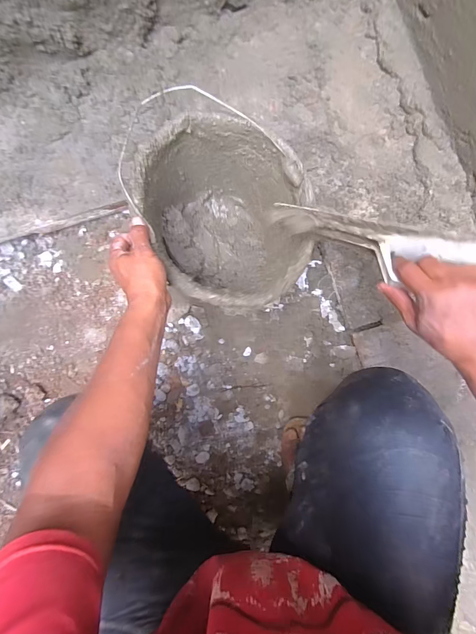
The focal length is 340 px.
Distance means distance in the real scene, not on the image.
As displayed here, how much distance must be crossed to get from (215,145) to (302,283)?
31.3 cm

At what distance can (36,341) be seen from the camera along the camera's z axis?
0.76 m

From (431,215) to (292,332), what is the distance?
0.35 metres

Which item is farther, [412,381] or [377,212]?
[377,212]

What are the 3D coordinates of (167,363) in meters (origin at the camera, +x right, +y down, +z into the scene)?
(-0.158, 0.103, 0.762)

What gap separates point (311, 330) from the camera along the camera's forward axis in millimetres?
710

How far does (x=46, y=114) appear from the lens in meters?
0.72

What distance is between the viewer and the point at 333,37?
2.288ft

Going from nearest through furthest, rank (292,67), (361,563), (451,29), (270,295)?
(361,563), (270,295), (451,29), (292,67)

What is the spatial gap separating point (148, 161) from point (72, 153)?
31.6 cm

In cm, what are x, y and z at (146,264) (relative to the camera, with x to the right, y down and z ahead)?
(-11.9, -6.8, 44.1)

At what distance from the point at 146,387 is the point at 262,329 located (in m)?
0.39

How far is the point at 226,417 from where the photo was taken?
29.53 inches

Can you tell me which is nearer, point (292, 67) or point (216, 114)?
point (216, 114)

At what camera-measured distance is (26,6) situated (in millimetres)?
597

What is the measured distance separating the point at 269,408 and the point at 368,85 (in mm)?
699

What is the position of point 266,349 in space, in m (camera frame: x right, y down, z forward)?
(0.062, 0.071, 0.746)

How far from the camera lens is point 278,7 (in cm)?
69.6

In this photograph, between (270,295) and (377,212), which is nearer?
(270,295)

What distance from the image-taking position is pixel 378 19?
0.65 meters

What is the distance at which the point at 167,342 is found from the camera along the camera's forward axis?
0.76m

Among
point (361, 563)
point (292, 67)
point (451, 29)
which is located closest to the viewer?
point (361, 563)

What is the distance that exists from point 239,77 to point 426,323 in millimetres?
633
